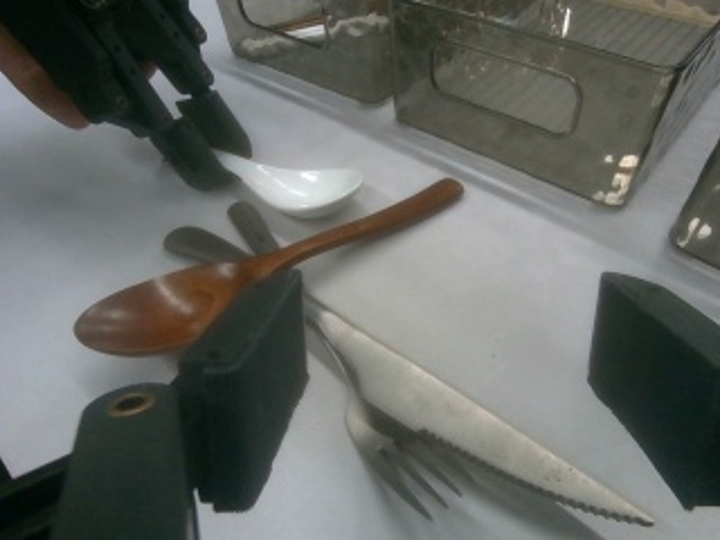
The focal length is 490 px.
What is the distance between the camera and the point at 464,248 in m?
0.233

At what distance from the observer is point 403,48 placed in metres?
0.267

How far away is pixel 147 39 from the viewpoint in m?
0.250

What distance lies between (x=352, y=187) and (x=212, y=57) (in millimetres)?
218

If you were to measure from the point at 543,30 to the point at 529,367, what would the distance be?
0.309 m

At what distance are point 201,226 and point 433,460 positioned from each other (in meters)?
0.169

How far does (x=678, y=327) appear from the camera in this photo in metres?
0.072

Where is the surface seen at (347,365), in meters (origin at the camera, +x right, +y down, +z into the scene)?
(-0.004, 0.036, 0.184)

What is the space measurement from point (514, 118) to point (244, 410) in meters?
0.221

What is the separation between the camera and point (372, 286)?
22.3 cm

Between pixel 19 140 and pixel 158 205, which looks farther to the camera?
pixel 19 140

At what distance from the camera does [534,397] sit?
179 mm

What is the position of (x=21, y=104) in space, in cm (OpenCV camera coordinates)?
(-23.5, -11.6, 36.3)

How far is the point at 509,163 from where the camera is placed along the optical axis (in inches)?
10.40

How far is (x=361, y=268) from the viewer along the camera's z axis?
23.1 cm

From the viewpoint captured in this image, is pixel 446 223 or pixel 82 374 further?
pixel 446 223

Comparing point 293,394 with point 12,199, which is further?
point 12,199
